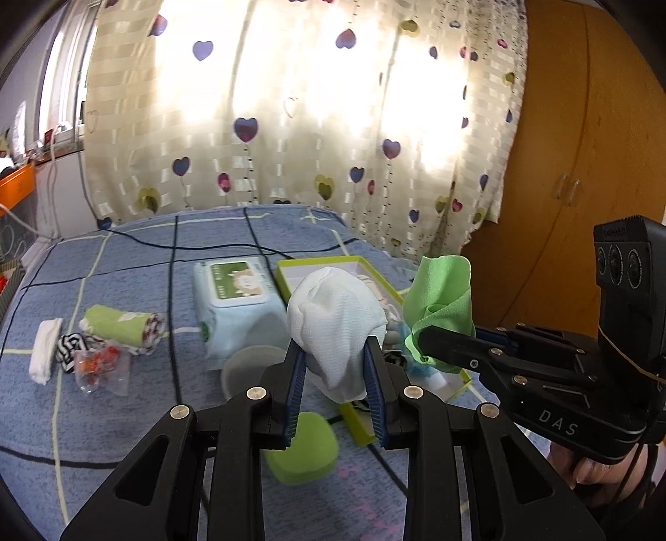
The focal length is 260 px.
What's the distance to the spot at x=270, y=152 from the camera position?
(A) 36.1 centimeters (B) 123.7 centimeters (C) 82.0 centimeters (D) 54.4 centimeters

(D)

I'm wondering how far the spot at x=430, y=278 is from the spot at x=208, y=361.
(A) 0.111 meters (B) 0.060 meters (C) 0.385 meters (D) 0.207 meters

(D)

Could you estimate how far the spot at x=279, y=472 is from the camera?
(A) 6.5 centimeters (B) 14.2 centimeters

(B)

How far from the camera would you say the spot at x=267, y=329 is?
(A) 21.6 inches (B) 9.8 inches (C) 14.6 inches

(B)

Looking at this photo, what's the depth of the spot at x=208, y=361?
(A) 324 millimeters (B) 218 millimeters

(B)

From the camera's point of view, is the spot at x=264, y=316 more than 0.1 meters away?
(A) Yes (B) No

(A)

